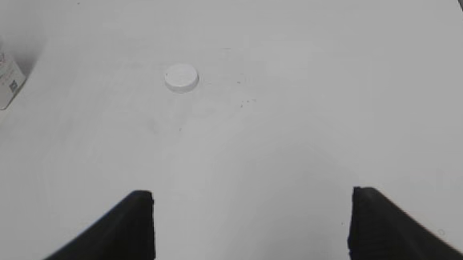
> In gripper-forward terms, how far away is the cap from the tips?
0.362 metres
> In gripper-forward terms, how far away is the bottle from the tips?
0.334 metres
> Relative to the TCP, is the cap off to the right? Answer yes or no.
no
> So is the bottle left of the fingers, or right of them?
left
